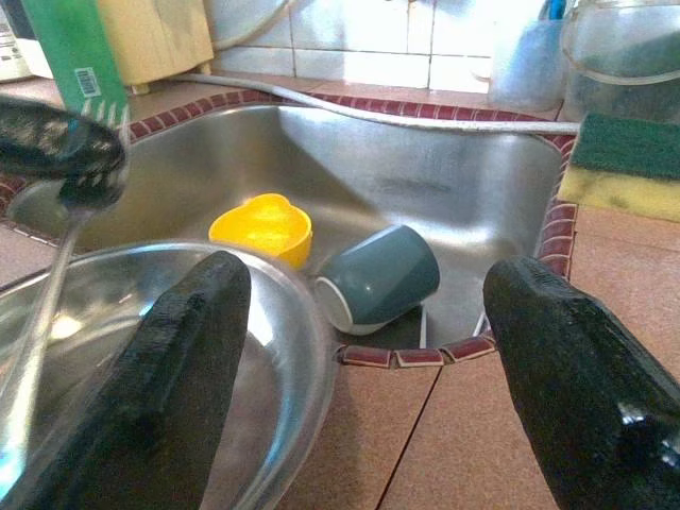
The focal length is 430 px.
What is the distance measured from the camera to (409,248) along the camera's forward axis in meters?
0.39

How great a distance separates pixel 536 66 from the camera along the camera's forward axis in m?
0.40

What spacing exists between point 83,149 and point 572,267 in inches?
9.15

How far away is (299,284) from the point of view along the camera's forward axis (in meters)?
0.18

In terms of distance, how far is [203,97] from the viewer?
533 millimetres

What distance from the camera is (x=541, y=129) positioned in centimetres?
37.1

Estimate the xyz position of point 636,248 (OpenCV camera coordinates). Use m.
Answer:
(0.157, -0.001, 0.226)

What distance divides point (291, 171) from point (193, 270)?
47.7 cm

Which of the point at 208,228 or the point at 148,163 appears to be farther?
the point at 208,228

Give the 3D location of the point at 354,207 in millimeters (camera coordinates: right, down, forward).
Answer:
(17, -53, 540)

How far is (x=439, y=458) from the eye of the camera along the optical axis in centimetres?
13.5

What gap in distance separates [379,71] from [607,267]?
15.86 inches

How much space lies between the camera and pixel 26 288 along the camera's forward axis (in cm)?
17.5

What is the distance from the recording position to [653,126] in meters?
0.29

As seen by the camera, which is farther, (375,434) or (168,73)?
(168,73)

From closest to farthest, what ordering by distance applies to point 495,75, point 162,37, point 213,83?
point 495,75
point 162,37
point 213,83

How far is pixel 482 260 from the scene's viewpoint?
1.494 ft

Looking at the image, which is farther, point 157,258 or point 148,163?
point 148,163

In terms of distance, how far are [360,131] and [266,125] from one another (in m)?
0.13

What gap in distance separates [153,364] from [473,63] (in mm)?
502

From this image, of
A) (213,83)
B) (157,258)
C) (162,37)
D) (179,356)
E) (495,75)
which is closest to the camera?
(179,356)

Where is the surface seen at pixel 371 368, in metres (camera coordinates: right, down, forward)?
(0.012, 0.046, 0.167)

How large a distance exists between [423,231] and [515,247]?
108 mm
